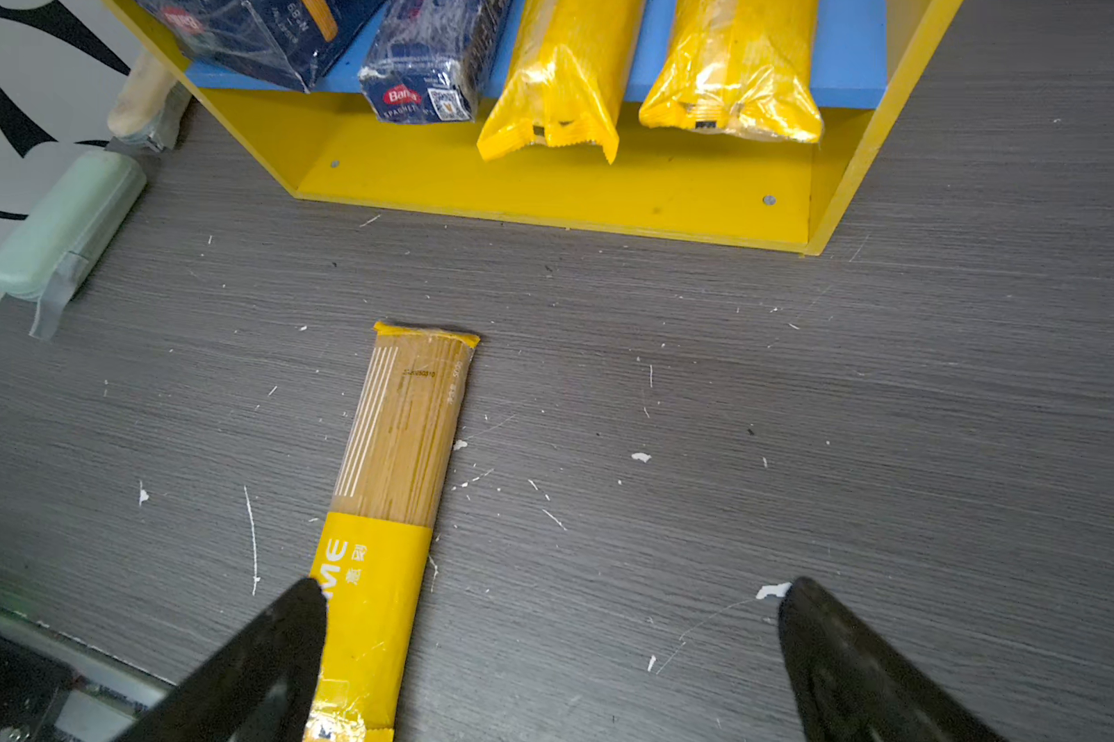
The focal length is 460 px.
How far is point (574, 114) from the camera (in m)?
0.235
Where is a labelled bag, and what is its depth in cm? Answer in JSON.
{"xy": [561, 101], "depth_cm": 23.3}
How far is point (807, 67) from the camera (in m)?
0.219
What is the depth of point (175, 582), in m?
0.357
